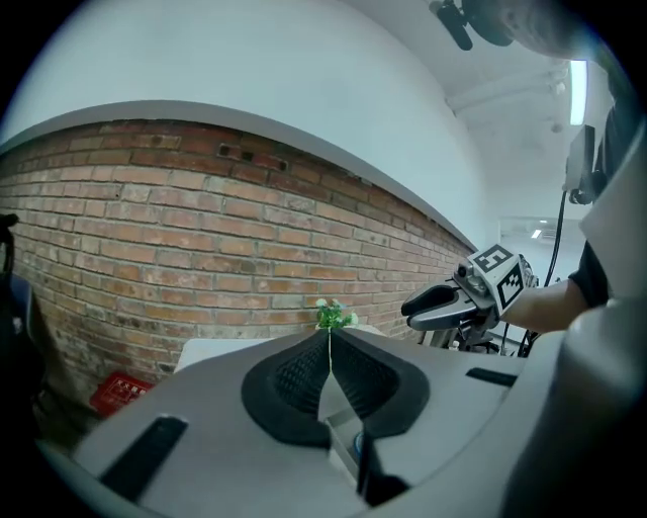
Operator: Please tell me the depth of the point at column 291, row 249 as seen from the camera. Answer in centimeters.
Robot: 51.3 centimeters from the camera.
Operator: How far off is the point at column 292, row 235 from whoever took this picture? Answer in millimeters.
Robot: Depth: 510 millimeters.
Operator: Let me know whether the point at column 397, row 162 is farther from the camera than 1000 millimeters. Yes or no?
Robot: No.
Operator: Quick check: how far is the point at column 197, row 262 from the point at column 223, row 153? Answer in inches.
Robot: The distance is about 13.6 inches.
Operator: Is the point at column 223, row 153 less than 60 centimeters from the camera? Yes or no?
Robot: Yes.
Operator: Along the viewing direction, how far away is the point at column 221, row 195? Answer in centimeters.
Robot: 38.9 centimeters.
